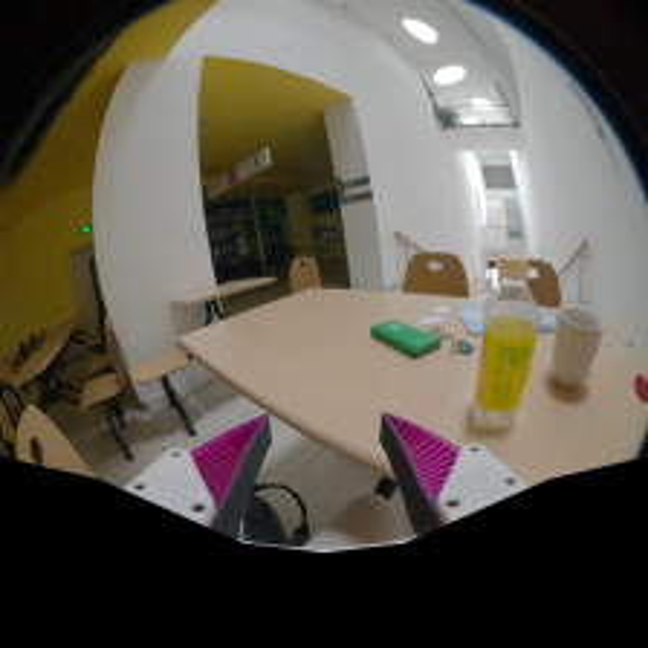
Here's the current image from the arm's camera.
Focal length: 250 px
Q: What is the distance between the camera and the spot at pixel column 235, row 203 in cm?
A: 664
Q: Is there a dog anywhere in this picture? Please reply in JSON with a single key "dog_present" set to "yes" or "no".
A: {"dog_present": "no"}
Q: Let me know the depth of the spot at pixel column 481, row 270. I need it in cm.
A: 628
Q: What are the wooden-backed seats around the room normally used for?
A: They are chairs, normally used for sitting on.
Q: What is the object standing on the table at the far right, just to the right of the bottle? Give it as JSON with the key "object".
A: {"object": "cup"}
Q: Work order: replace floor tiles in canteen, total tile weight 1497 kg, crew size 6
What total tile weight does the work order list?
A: The work order lists a total tile weight of 1497 kg.
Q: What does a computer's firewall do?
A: Filters network traffic to block unwanted connections
Q: So how far away from us is the white pillar at column 151, row 189 in this picture in cm?
A: 128
Q: Given 20 cm, is the light wooden table at column 334, row 363 nearer the camera than that?
A: No.
